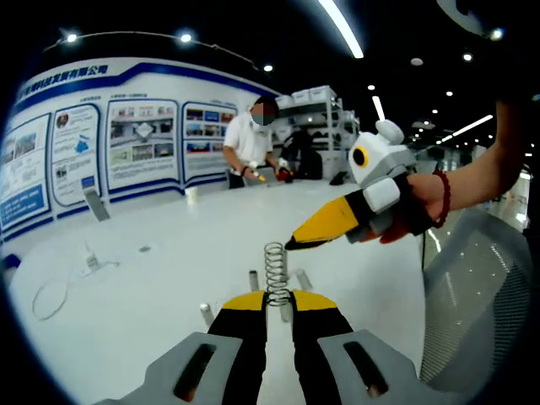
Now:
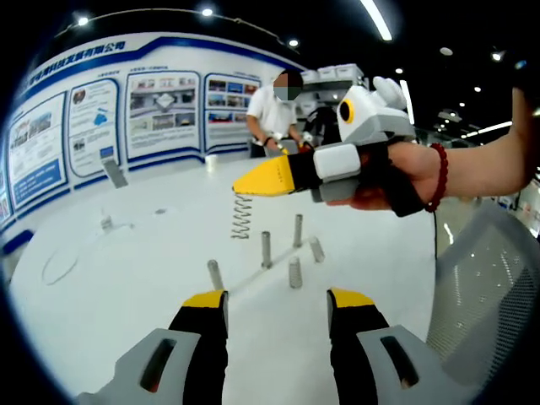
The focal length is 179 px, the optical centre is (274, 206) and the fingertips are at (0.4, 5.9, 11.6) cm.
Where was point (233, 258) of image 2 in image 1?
[223, 297]
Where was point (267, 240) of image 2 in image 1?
[255, 280]
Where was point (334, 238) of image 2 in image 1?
[320, 269]
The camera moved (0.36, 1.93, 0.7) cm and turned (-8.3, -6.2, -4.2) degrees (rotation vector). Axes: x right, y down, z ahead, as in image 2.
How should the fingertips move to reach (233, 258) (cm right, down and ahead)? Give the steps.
Same point in image 1: (223, 297)
Lens distortion: too large to triangulate
Depth: about 27.1 cm
Right of the camera: about -6.5 cm
Down from the camera: about 8.2 cm
From the fingertips = (right, down, depth) - fingertips = (-6.5, 8.2, 27.1) - (0.4, 5.9, 11.6) = (-6.9, 2.3, 15.5) cm
Between the fingers? no
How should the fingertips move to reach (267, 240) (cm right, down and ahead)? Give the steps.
Same point in image 1: (255, 280)
Lens distortion: too large to triangulate
Depth: about 23.4 cm
Right of the camera = (x - centre x) * depth / focal length = (267 - 274) * 23.4 / 179 = -0.9 cm
Down from the camera = (y - centre y) * depth / focal length = (240 - 206) * 23.4 / 179 = 4.4 cm
From the fingertips = (right, down, depth) - fingertips = (-0.9, 4.4, 23.4) - (0.4, 5.9, 11.6) = (-1.3, -1.5, 11.8) cm
Between the fingers? no
